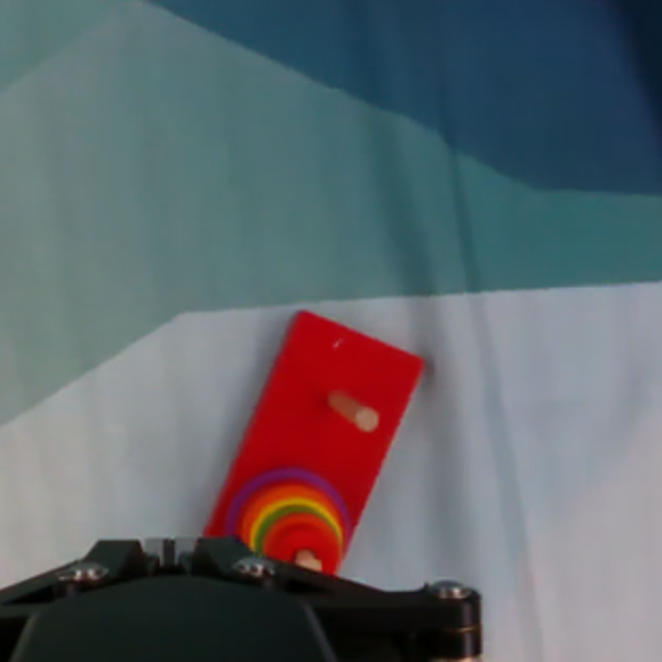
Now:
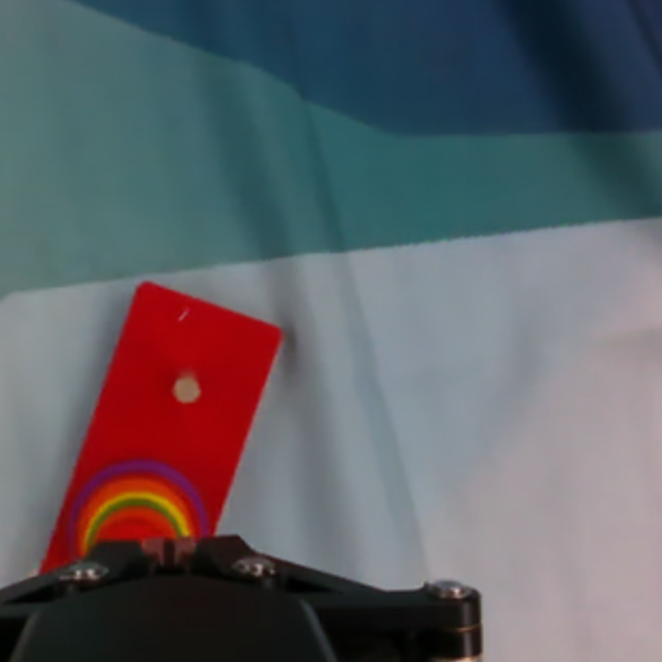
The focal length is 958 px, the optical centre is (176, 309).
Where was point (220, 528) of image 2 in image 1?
[357, 533]
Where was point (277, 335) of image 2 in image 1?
[419, 364]
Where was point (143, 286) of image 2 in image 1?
[301, 314]
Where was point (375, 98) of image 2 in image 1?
[518, 156]
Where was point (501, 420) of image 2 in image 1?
[607, 449]
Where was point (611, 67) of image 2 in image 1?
out of view
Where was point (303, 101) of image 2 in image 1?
[453, 154]
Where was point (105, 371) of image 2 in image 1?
[260, 387]
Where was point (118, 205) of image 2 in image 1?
[281, 239]
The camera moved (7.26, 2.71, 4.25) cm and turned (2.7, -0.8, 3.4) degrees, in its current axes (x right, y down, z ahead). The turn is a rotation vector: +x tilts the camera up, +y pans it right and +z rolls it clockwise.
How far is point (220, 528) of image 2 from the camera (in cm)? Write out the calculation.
Same point in image 1: (357, 533)
Lens distortion: small
With the camera's turn undone = (357, 533) rotated by (-2.7, 0.8, -3.4) degrees = (388, 570)
Parallax in x = 388 - 220 = 168 px
Pixels from centre = 388 - 176 = 212 px
Depth = (focal length * move right - pixels from centre * move ahead) / parallax = (958 * 7.26 - 212 * 4.25) / 168 = (6955.08 - 901) / 168 = 6054.08 / 168 = 36.0 cm
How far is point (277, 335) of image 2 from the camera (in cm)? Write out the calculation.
Same point in image 1: (419, 364)
Lens distortion: small
With the camera's turn undone = (419, 364) rotated by (-2.7, 0.8, -3.4) degrees = (438, 395)
Parallax in x = 438 - 277 = 161 px
Pixels from centre = 438 - 176 = 262 px
Depth = (focal length * move right - pixels from centre * move ahead) / parallax = (958 * 7.26 - 262 * 4.25) / 161 = (6955.08 - 1113.5) / 161 = 5841.58 / 161 = 36.3 cm
